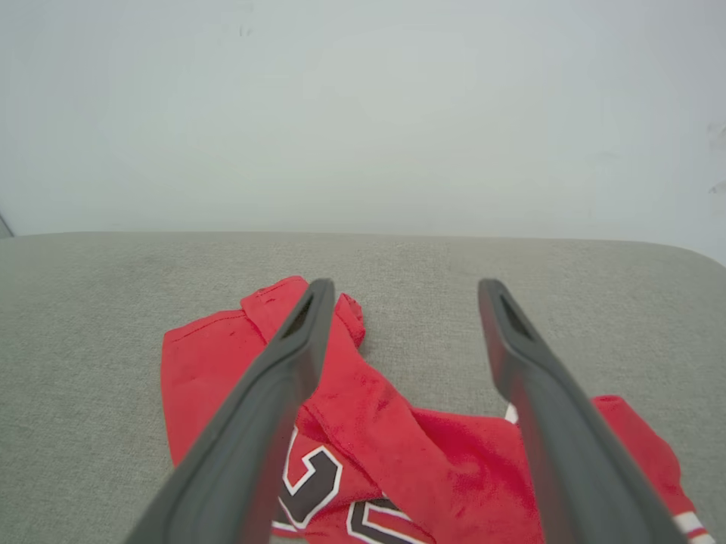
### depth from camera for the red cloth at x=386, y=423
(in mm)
The red cloth at x=386, y=423 sits about 210 mm away.

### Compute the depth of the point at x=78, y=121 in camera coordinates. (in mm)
680 mm or so.

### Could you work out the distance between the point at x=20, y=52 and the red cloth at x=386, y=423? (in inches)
Roughly 33.3 in.

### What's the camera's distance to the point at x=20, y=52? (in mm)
It's roughly 629 mm from the lens.

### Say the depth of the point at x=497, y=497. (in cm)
Estimated at 17.3 cm.

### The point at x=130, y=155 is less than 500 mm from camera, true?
No.

